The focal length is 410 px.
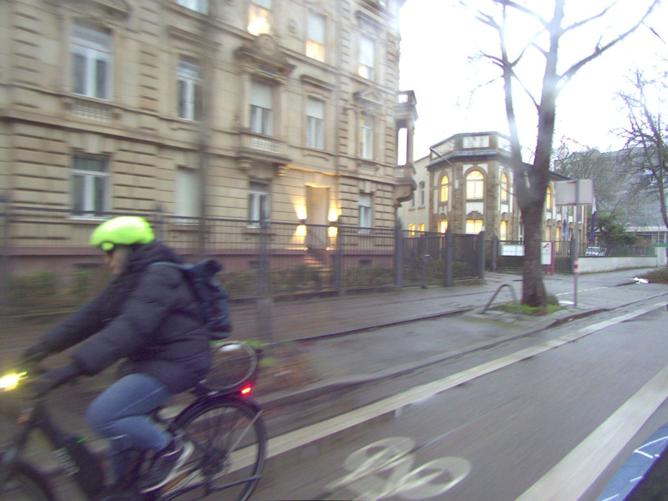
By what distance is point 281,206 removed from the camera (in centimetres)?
1748

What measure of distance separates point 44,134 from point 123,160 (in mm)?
2196

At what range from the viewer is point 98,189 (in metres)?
15.2

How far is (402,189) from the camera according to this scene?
73.4 ft

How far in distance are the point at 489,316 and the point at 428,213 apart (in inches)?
1053

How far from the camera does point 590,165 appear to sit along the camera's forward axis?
5174 cm

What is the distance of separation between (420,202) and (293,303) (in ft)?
95.3

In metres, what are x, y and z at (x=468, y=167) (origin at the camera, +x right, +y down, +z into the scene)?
(9.86, -5.90, 30.87)

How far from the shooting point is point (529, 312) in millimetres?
9980

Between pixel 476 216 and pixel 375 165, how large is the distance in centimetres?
1270

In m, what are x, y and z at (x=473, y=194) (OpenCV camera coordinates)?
(10.28, -3.98, 31.03)

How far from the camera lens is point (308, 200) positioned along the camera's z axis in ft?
68.1

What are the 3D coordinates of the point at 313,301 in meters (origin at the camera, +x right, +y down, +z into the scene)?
(-0.52, 1.24, 10.51)

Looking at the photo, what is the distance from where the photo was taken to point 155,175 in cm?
1373

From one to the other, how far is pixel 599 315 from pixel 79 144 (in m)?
14.9

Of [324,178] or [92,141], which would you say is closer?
[92,141]

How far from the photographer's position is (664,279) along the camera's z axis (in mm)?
22200

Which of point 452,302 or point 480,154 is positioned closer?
point 452,302

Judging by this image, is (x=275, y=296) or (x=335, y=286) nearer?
(x=275, y=296)

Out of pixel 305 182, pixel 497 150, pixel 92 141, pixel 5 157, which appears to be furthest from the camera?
pixel 497 150

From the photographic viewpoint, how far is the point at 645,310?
1126 centimetres

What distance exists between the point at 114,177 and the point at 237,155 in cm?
464

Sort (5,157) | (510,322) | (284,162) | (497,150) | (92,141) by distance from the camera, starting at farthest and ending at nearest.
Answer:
(497,150) → (284,162) → (92,141) → (5,157) → (510,322)
